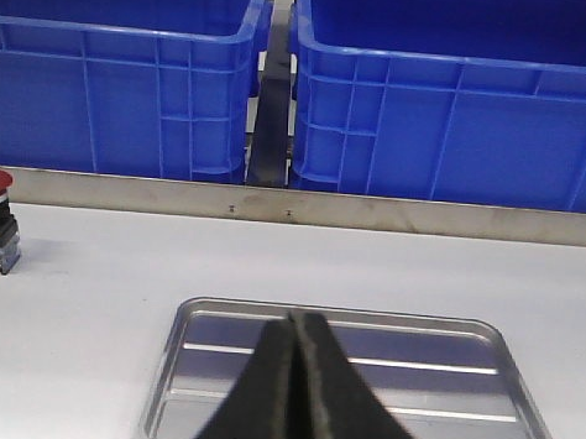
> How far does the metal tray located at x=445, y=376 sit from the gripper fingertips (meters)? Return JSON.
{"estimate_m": 0.325}
